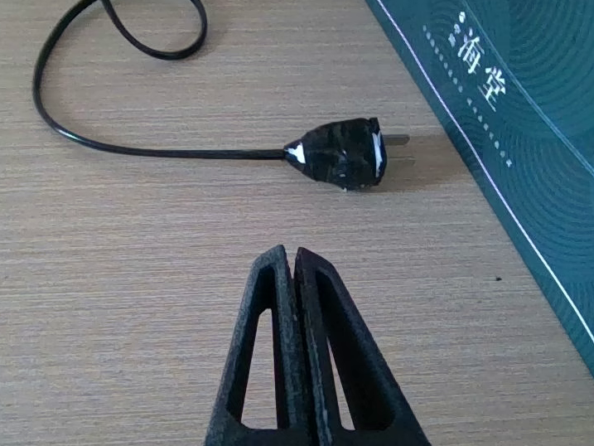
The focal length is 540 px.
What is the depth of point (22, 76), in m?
0.29
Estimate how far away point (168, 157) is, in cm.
27.2
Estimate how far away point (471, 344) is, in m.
0.24
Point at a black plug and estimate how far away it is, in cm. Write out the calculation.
Location: (338, 154)
Endpoints: (292, 165), (384, 149)
Apparent size = sqrt((384 - 292)^2 + (165 - 149)^2) = 93 px
True size: about 4.6 cm
Depth = focal length * true size / apparent size = 540 * 4.6 / 93 = 26.7 cm
